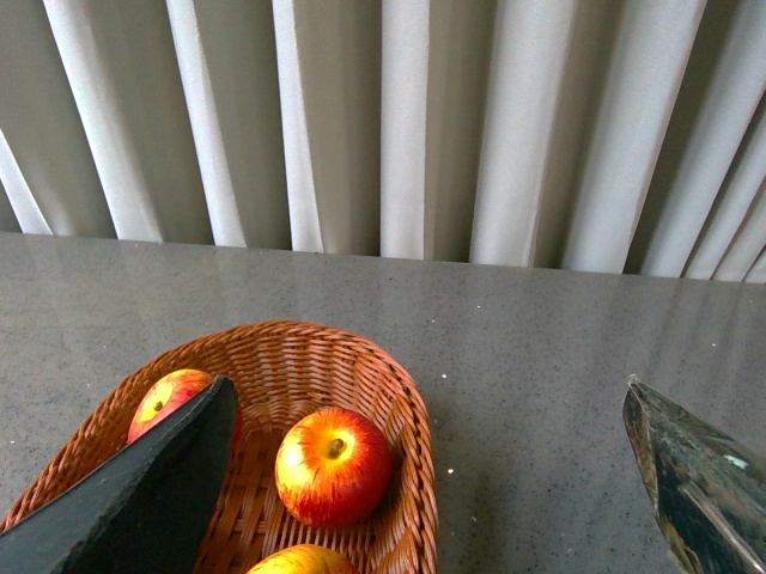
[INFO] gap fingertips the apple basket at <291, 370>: 332 millimetres
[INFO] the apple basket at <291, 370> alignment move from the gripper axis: left 88 millimetres, down 199 millimetres
